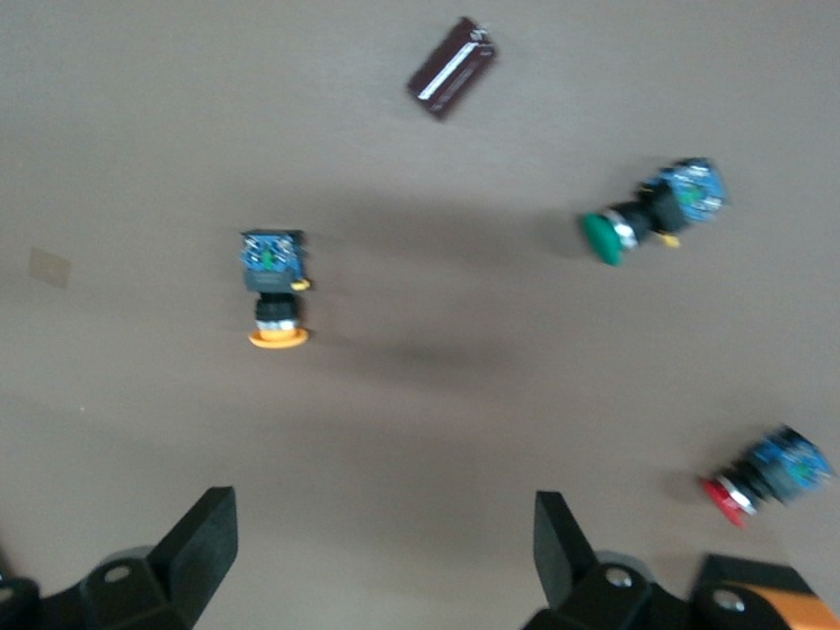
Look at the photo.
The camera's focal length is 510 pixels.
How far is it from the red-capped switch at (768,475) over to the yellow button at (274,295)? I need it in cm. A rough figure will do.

About 38 cm.

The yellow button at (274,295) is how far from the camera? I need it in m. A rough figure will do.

About 0.35 m.

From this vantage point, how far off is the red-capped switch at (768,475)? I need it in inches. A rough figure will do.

About 14 in.

